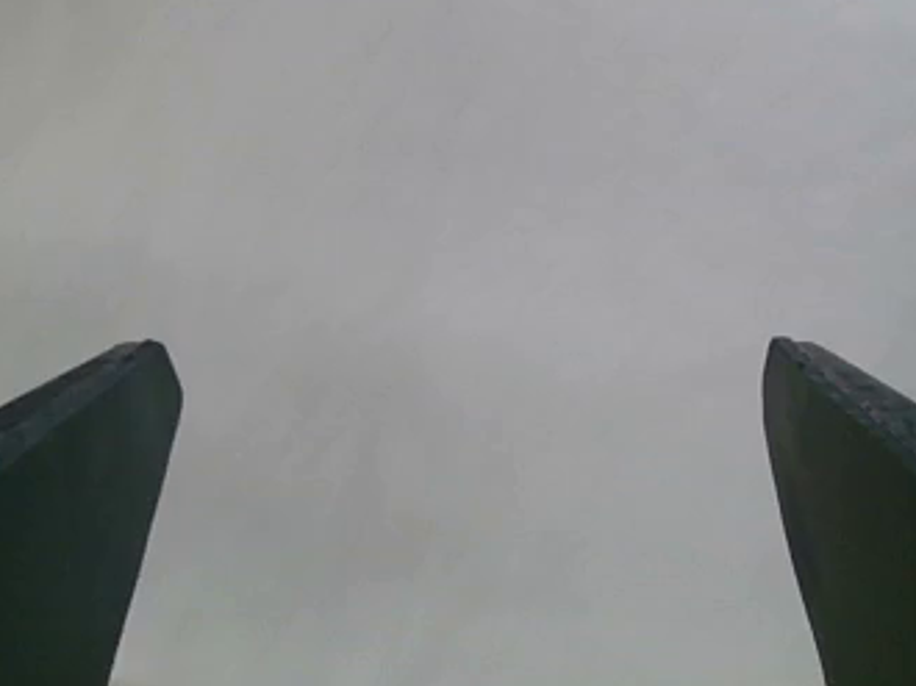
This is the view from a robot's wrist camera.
Q: What's the depth to the pale cloth at (462, 1) (m)?
A: Roughly 0.349 metres.
Q: What side-to-side motion aligns the claw with the pale cloth at (462, 1) (m)?
A: 0.009 metres left, roughly.
